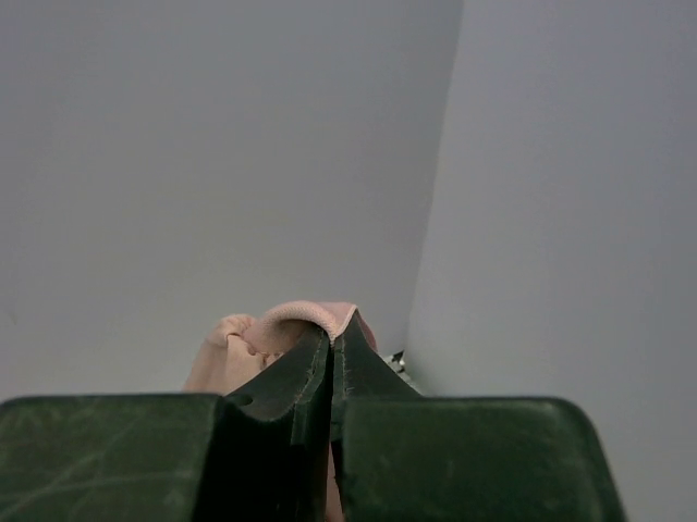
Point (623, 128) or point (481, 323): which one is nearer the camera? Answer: That would be point (623, 128).
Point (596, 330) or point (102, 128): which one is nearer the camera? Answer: That would be point (102, 128).
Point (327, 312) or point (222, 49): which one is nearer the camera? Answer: That would be point (327, 312).
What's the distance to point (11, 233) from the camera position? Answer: Roughly 0.392 m.
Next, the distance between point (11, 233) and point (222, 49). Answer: It comes to 0.258 m.
